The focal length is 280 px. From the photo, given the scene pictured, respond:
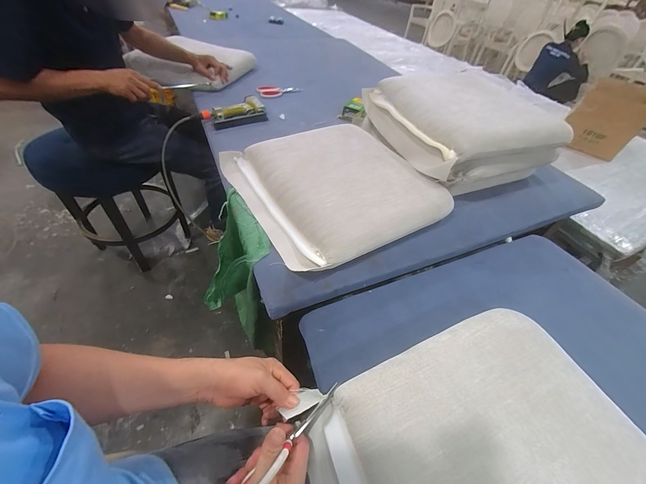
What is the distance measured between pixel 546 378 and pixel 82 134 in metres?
1.424

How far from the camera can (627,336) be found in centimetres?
54.6

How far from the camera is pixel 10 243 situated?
142.0 centimetres

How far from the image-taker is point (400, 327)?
0.520 m

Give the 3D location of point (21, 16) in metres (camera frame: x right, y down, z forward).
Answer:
(-0.842, -0.631, 0.771)

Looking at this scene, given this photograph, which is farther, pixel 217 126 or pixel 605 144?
pixel 605 144

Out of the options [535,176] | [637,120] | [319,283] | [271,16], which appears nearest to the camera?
[319,283]

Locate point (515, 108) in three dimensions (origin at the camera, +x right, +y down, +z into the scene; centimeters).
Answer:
(50.6, -35.2, 72.3)

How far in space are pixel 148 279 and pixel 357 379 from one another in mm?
1311

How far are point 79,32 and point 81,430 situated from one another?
1157 millimetres

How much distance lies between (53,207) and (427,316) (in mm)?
2098

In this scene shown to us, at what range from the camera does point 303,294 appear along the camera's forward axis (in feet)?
1.660

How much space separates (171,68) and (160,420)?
4.356 feet

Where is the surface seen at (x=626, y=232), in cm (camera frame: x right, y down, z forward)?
(104.0, -3.3, 94.2)

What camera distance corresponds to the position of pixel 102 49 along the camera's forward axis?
90.6 centimetres

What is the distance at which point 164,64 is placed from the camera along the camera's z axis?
109.2 cm

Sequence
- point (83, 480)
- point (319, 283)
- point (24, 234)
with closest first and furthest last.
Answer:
point (83, 480), point (319, 283), point (24, 234)

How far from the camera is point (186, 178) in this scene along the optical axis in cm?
184.4

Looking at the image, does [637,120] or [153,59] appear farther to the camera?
[637,120]

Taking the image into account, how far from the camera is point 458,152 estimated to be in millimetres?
625

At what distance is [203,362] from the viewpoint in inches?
15.73

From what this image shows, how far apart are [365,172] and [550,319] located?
50.4 cm

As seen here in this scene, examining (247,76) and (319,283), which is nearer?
(319,283)
